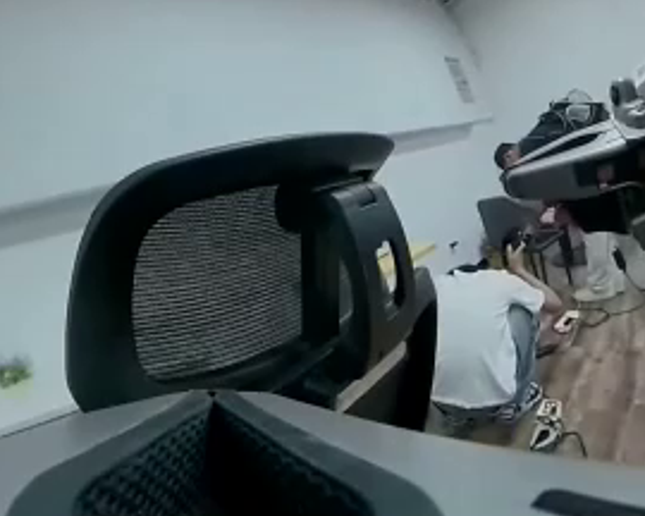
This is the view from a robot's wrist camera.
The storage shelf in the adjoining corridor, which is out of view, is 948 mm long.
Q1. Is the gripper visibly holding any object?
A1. No, the gripper is not visibly holding any object.

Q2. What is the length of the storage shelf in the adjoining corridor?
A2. 948 mm.

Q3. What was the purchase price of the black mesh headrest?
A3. The photo cannot show that.

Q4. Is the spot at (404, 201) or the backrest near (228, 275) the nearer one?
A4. The backrest near (228, 275).

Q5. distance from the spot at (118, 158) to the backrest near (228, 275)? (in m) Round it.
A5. 1.5 m.

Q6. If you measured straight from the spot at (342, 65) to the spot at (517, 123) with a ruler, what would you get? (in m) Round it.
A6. 2.8 m.

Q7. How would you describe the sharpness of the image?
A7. Somewhat soft and blurry.

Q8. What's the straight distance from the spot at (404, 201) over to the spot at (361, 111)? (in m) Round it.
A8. 0.8 m.

